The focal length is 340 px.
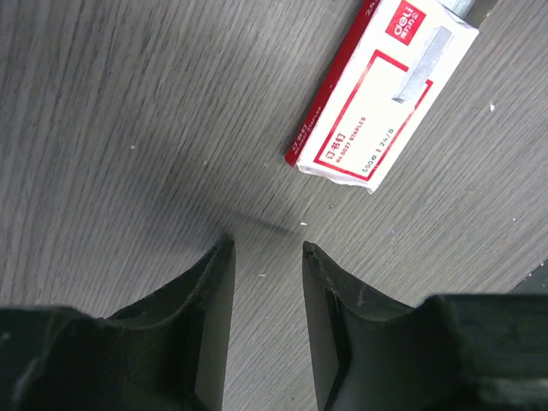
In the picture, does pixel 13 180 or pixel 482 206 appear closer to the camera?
pixel 13 180

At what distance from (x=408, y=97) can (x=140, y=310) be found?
0.108m

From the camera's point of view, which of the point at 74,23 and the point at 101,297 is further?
the point at 101,297

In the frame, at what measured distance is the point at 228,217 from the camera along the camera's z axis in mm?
143

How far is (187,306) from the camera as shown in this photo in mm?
77

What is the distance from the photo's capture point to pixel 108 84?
106mm

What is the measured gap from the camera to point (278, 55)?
11.2 cm

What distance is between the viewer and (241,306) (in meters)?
0.175

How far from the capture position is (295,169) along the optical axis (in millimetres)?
138

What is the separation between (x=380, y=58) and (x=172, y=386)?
0.108 metres

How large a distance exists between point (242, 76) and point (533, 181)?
0.160 meters

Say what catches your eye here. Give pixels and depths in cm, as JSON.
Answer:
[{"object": "box", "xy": [382, 107], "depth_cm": 11.8}]

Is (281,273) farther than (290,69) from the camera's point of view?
Yes

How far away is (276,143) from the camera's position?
0.425 ft

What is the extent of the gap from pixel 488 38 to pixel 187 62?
111 mm

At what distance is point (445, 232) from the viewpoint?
179 millimetres

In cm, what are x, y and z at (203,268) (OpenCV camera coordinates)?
(-2.3, 2.0, 10.8)

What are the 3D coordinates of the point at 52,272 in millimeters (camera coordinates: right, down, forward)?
(-93, 27, 139)
